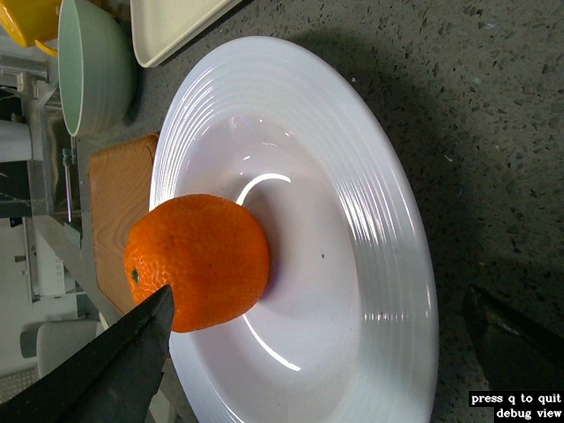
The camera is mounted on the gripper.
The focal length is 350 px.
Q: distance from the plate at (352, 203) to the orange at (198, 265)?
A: 0.079m.
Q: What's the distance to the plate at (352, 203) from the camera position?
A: 0.115m.
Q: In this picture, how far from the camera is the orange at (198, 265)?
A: 0.158m.
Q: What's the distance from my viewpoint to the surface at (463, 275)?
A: 0.117m.
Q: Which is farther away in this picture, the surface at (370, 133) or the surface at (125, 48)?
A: The surface at (125, 48).
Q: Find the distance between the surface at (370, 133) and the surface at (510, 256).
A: 0.057m.
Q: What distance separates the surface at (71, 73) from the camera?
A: 0.383m.
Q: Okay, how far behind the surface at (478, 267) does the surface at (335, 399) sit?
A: 0.034m.
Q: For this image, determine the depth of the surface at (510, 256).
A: 0.106m.
